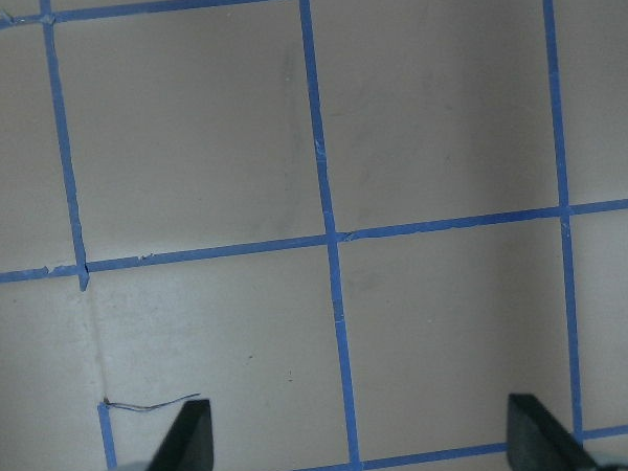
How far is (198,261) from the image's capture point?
0.483 meters

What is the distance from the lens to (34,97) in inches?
18.30

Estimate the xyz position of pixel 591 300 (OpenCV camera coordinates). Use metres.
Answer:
(0.287, 0.068, 0.499)

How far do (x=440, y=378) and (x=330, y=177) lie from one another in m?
0.235

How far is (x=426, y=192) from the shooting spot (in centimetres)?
48.4

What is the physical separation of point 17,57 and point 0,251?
18.7 cm

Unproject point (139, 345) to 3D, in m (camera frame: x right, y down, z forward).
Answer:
(-0.174, 0.110, 0.489)

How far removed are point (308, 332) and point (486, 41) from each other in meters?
0.337

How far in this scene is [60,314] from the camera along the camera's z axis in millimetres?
484

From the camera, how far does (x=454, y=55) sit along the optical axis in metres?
0.472

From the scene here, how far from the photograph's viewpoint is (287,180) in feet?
1.570

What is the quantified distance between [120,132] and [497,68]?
37.2 cm

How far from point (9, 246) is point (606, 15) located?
628 millimetres

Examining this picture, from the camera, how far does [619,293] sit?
1.636ft

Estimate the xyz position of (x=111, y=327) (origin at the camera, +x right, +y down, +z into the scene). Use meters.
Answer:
(-0.201, 0.091, 0.487)

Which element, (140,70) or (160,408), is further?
(160,408)

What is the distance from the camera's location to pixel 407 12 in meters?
0.467

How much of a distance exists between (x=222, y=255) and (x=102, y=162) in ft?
0.479

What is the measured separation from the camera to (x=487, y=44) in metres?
0.472
